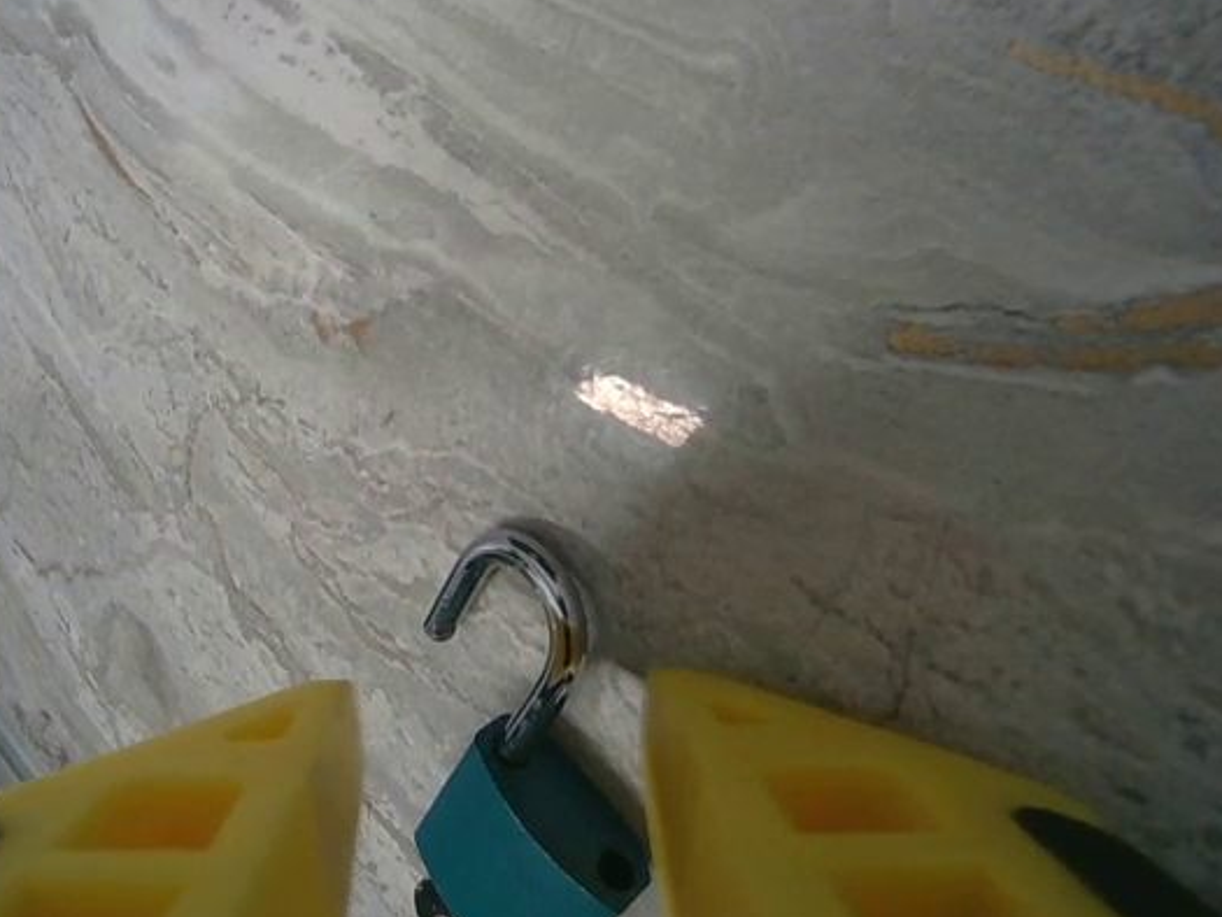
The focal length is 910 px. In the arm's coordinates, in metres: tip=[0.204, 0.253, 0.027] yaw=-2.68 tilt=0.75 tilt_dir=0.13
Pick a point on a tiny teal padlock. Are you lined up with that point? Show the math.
Tiny teal padlock: pixel (531, 836)
Where the gripper would land if it went straight down: (564, 675)
Error right in the picture: about 0.001 m
Error up in the picture: about -0.016 m
Picture right, in the arm's axes = (cos(yaw), sin(yaw)) = (cos(-2.68), sin(-2.68)) = (-0.895, -0.445)
Picture up, in the arm's axes = (-sin(yaw), cos(yaw)) = (0.445, -0.895)
Move = error right * picture right + error up * picture up = 0.001 * (-0.895, -0.445) + (-0.016) * (0.445, -0.895) = (-0.008, 0.014) m
Goal = tip + move = (0.204, 0.253) + (-0.008, 0.014) = (0.196, 0.267) m
Distance to move = sqrt((-0.008)^2 + 0.014^2) = 0.016 m
Lined up (within 0.02 m)? 0.016 < 0.02, so yes
